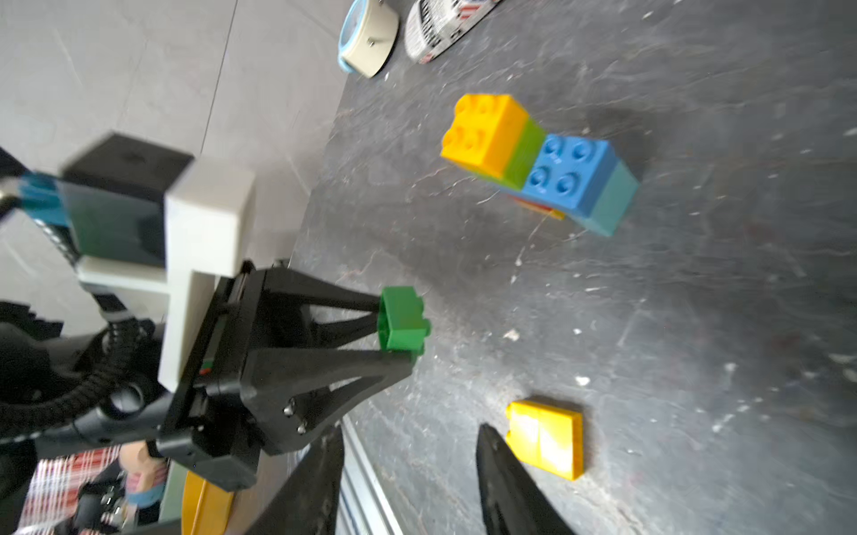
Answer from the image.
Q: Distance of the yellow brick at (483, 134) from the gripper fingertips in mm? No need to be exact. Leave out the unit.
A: 127
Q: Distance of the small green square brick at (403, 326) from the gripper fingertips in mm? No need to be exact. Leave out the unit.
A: 69
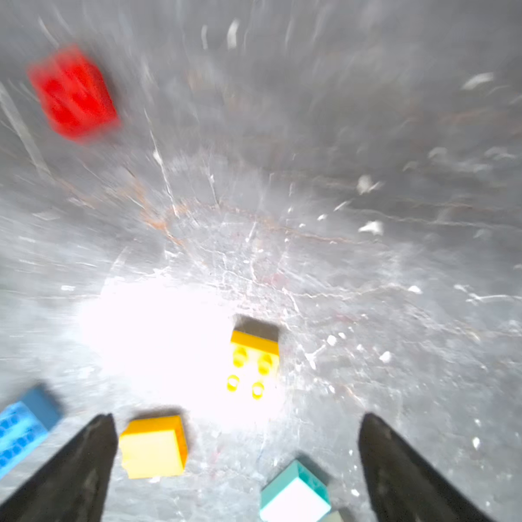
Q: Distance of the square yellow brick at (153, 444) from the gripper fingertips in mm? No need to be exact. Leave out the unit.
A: 142
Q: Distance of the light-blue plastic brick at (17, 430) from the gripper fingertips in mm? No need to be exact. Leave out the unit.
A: 199
